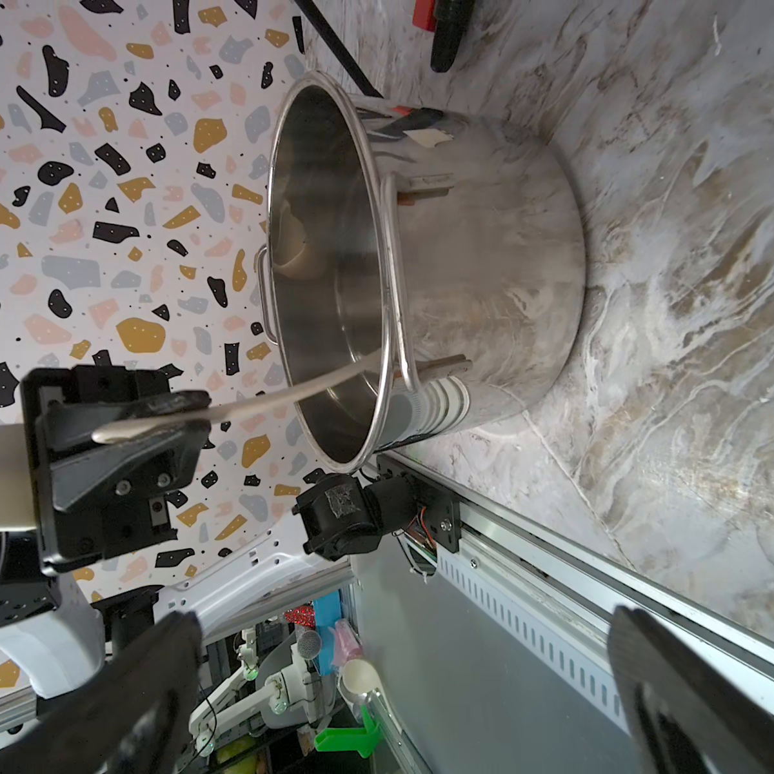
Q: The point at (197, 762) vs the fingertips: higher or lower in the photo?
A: lower
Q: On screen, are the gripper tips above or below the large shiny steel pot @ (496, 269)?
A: below
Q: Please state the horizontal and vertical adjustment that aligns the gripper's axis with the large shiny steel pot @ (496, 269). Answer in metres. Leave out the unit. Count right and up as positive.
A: [0.053, 0.027]
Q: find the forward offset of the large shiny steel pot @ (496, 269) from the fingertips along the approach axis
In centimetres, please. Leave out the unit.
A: 21.0
